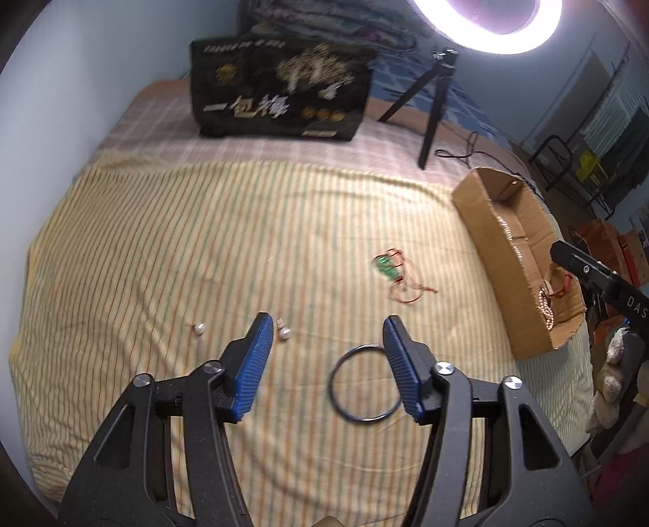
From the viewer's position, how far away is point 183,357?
0.172 m

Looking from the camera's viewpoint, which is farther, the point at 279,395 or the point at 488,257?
the point at 488,257

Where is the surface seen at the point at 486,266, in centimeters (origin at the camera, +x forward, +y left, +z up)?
(27.9, -21.0, -1.3)

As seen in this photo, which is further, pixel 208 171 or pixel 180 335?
pixel 208 171

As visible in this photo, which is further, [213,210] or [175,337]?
[213,210]

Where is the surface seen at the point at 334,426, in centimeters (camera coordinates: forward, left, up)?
(17.3, -0.8, -14.1)

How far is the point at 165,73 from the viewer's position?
376 millimetres

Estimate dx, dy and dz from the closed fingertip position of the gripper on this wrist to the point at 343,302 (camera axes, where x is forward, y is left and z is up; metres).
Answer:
(0.097, -0.017, -0.008)

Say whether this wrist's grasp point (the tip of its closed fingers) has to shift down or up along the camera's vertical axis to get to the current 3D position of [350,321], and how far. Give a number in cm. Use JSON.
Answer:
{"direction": "down", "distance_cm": 2.4}

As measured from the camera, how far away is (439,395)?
0.217 ft

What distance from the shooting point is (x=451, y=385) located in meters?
0.064

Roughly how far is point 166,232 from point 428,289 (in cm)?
28.0

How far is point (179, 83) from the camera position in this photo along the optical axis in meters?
0.363

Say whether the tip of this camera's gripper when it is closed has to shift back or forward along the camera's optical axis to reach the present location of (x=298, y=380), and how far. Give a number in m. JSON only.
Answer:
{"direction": "forward", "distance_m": 0.056}

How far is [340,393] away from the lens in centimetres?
18.8

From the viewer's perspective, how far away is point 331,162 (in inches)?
12.47

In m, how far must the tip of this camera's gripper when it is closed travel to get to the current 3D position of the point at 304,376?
0.089

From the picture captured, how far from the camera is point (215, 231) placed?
0.766ft

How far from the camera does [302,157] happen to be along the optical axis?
311 millimetres

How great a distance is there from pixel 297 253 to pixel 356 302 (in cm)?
7.4

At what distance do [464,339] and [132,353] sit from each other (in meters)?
0.327

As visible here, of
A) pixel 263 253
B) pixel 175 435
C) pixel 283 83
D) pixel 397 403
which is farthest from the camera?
pixel 283 83

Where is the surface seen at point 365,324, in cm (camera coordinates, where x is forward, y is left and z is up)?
(22.1, -3.6, -6.2)

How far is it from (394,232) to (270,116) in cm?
22.1

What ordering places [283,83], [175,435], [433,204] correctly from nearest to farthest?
1. [175,435]
2. [283,83]
3. [433,204]

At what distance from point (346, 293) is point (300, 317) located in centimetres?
4.9

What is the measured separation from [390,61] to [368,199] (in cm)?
85.7
